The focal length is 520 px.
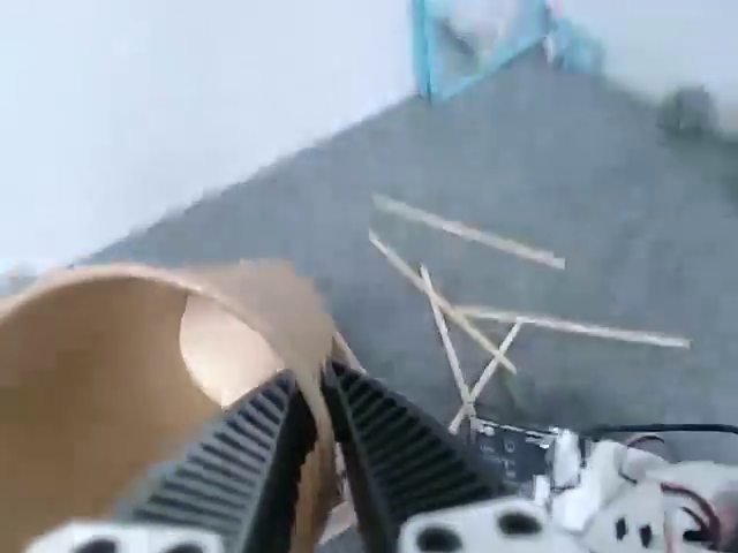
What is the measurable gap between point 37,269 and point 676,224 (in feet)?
1.938

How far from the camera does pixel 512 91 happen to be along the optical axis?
0.568 meters

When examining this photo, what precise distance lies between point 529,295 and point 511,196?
107 millimetres

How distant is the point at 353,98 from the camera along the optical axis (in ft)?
2.017

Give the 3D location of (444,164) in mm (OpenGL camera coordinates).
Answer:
(75, 112, -507)

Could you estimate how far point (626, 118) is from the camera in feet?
1.744

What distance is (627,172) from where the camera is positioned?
0.491 metres

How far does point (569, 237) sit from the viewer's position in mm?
452

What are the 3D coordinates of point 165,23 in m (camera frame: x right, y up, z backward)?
(-0.172, 0.218, -0.446)

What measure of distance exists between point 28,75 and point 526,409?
1.491 feet

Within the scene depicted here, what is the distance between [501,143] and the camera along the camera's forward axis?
0.520 metres

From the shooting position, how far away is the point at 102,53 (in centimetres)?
42.9

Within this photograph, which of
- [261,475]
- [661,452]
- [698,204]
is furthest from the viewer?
[698,204]

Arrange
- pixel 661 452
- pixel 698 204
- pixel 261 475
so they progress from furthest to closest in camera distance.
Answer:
pixel 698 204
pixel 661 452
pixel 261 475

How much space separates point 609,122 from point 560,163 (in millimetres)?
80

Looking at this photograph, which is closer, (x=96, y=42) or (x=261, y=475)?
(x=261, y=475)

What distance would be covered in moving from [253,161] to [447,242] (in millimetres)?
258

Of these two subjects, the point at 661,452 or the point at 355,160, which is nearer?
the point at 661,452

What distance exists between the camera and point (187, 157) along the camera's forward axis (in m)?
0.534

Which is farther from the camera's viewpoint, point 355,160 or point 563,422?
point 355,160

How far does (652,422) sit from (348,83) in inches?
17.97

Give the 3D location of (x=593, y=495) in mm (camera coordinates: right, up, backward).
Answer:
(112, -108, -260)

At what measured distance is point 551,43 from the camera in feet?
2.225
